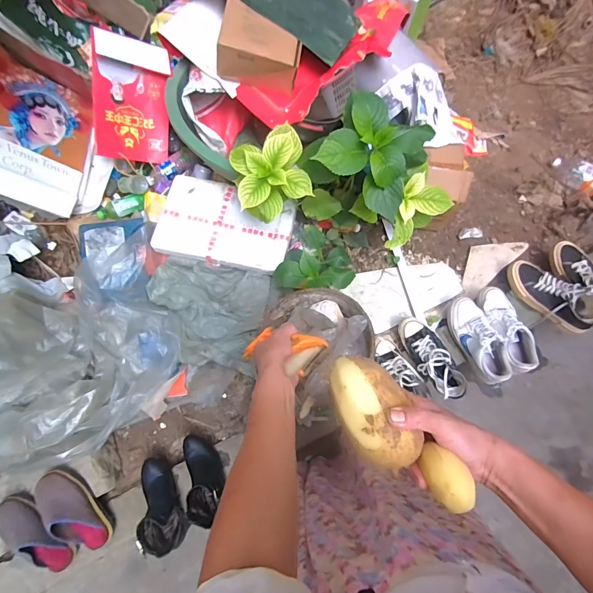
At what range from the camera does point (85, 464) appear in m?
0.988

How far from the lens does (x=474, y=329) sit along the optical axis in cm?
106.6

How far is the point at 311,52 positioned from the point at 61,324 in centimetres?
112.8

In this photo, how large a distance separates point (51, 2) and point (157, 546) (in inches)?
64.59

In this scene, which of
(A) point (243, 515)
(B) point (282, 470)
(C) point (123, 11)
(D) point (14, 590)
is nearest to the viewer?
(A) point (243, 515)

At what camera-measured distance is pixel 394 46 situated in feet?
3.914

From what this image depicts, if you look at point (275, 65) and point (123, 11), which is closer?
point (275, 65)

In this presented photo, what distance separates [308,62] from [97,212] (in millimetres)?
852

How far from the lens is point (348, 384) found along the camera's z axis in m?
0.402

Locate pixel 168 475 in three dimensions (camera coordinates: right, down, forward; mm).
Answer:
(-362, 505, 1023)

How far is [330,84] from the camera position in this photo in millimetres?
1103

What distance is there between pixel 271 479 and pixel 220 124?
118.6 centimetres

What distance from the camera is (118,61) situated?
1.105 metres

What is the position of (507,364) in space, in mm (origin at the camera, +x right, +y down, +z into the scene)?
(598, 193, 1030)

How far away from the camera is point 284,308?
93.5 centimetres

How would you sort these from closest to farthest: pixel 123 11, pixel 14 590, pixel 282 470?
pixel 282 470
pixel 14 590
pixel 123 11

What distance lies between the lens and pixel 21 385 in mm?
1064

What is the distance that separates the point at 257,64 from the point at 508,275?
0.993 meters

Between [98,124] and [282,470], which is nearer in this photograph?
[282,470]

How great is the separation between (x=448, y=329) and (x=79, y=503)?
115.9 centimetres

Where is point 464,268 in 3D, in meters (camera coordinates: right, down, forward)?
(0.579, -0.096, 1.248)

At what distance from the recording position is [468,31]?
147.0 cm

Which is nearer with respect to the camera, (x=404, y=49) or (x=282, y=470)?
(x=282, y=470)
